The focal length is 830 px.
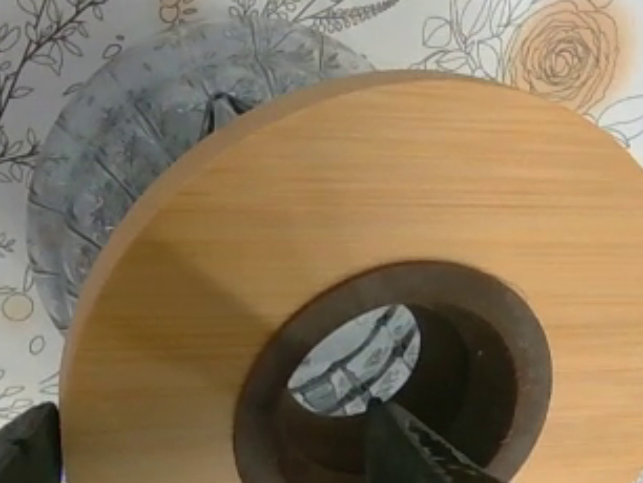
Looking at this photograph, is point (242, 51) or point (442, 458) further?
point (242, 51)

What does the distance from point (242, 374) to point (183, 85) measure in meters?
0.10

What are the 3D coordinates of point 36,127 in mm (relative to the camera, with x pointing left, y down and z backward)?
(75, -30, -214)

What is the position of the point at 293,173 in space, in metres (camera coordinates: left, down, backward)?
(0.005, -0.010, -0.126)

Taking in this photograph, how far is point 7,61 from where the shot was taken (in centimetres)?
20.6

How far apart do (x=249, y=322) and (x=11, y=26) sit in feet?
0.39

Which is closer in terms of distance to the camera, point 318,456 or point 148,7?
point 318,456

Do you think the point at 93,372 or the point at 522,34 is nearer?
the point at 93,372

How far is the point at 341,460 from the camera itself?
0.17m

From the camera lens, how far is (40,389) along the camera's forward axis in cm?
24.3

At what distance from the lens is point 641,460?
17.5 cm

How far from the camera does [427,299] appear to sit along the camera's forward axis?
0.14 meters

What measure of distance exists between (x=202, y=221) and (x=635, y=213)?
0.08 m

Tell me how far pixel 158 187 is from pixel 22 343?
129 mm

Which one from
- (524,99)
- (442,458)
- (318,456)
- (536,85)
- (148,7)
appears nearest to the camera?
(442,458)

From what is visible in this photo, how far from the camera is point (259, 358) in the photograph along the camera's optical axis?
5.36 inches

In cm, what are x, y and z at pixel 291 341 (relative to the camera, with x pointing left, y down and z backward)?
(0.5, 1.7, -13.7)

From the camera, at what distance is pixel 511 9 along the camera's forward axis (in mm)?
247

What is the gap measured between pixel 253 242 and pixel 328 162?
17 millimetres

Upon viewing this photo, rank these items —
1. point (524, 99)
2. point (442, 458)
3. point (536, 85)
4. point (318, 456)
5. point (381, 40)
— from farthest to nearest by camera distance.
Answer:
point (536, 85) > point (381, 40) > point (318, 456) > point (524, 99) > point (442, 458)

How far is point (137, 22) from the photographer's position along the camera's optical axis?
21.4 centimetres

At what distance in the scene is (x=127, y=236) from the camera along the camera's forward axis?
0.13 m
